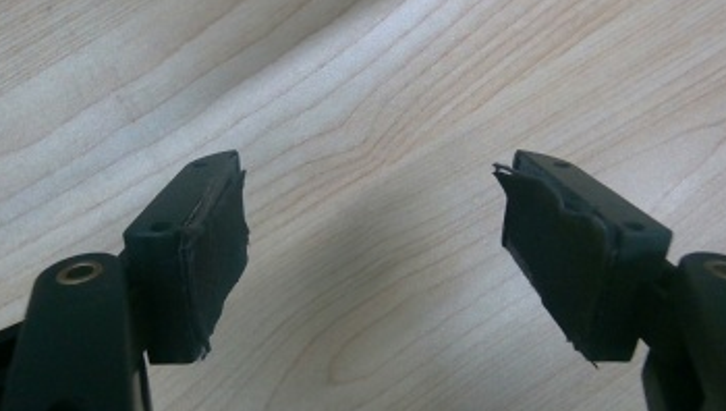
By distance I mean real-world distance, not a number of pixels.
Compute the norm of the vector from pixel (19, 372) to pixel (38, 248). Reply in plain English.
Somewhere around 100 mm.
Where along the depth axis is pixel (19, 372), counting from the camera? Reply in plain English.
About 53 mm from the camera.
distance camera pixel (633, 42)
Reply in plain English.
I'd say 149 mm.
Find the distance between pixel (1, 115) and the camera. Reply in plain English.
137 mm.
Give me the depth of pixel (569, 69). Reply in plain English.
147 mm, roughly.
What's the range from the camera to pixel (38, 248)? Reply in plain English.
I'd estimate 134 mm.
